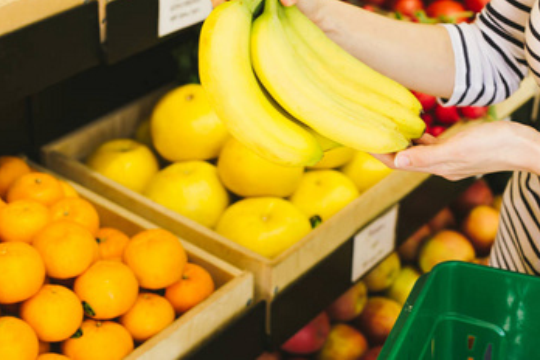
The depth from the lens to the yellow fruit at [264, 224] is 4.9 feet.
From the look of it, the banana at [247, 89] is 3.8 feet from the camera.
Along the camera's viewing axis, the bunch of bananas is 3.8 feet out.
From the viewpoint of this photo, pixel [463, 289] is 4.0 feet away.
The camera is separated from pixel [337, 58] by 4.0 feet.
